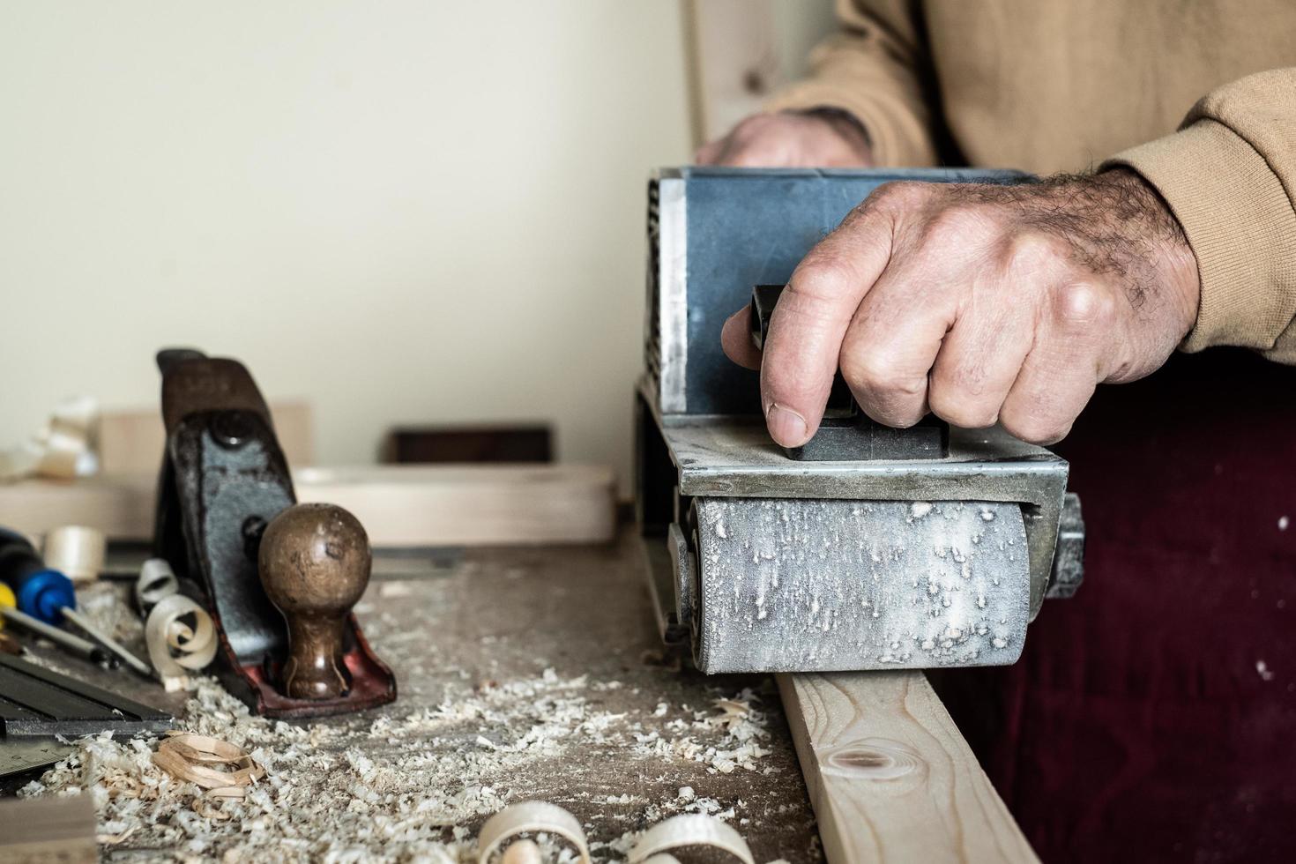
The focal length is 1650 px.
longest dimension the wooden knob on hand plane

0.068 m.

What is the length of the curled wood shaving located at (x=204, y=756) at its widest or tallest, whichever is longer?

0.036 m.

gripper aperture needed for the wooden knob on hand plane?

0.035 m.

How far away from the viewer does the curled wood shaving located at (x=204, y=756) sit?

0.540 m.

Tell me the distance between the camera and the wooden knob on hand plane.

0.571 m.

